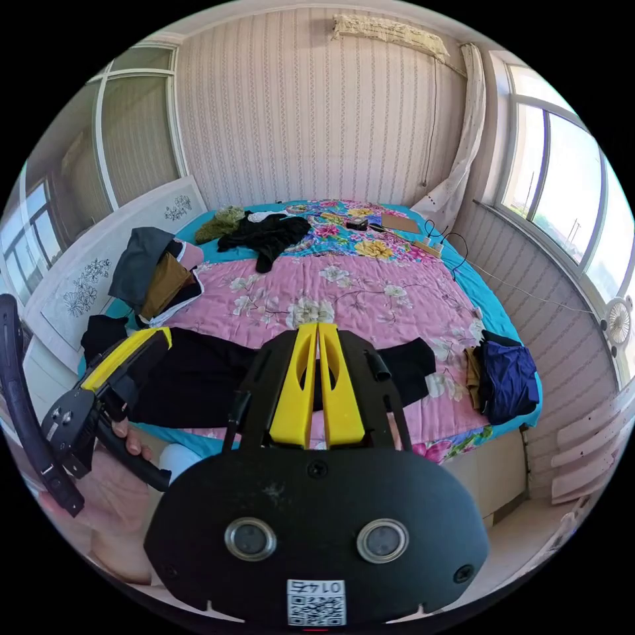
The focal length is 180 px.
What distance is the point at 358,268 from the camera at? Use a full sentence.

The point at 358,268 has a depth from the camera of 84.7 cm.

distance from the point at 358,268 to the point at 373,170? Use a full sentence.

Taking depth into account, the point at 358,268 and the point at 373,170 are 135.7 cm apart.

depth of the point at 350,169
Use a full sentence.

From the look of it, the point at 350,169 is 139.6 cm from the camera.

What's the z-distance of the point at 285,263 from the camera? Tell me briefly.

The depth of the point at 285,263 is 88.3 cm.

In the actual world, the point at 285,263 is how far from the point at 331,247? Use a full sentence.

The straight-line distance between the point at 285,263 and the point at 331,247 is 30.0 cm.

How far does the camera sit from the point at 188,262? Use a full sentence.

Seen from the camera, the point at 188,262 lies at a depth of 63.6 cm.

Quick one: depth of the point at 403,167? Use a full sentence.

From where the picture was taken, the point at 403,167 is about 130.4 cm away.

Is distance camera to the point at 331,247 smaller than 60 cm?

no

